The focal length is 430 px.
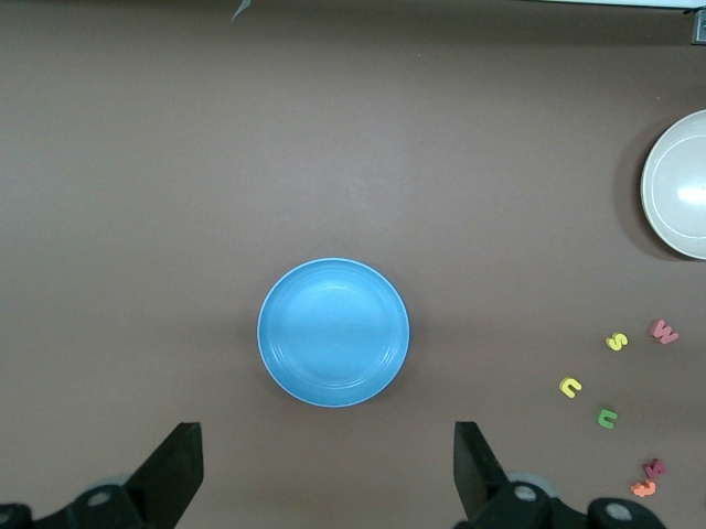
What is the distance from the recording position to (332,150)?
0.564 metres

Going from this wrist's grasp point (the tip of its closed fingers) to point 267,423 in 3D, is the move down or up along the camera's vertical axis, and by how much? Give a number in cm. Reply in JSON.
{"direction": "down", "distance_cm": 15.0}

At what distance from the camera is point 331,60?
0.556m

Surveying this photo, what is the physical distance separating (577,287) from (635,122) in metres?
0.233

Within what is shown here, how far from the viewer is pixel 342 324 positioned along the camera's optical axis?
575 millimetres

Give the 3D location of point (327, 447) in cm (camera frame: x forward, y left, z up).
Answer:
(59.1, 4.1, -24.8)

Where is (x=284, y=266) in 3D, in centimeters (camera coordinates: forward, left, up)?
(57.3, 9.7, 0.4)

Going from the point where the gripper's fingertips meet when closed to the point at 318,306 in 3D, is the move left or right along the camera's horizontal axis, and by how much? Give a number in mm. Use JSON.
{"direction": "left", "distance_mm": 41}

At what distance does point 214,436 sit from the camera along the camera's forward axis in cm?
58.6

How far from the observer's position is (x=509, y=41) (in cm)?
55.9

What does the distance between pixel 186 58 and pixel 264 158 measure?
0.162 meters

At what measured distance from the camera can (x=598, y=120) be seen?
1.861ft

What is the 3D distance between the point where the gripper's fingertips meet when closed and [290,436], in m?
0.464

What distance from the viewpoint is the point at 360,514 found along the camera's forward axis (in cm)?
59.8

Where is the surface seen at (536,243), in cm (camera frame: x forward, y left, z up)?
(57.7, -24.4, 3.6)

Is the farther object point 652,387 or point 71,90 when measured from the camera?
point 652,387

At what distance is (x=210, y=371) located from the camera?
0.580 metres

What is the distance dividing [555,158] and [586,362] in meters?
0.284

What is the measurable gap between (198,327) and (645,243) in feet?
2.037

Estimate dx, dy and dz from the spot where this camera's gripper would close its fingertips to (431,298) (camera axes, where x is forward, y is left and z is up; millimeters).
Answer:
(415, -113, 23)

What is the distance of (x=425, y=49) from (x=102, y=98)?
0.427 metres

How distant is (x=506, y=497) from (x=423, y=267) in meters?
0.480

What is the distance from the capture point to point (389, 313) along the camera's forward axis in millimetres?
572
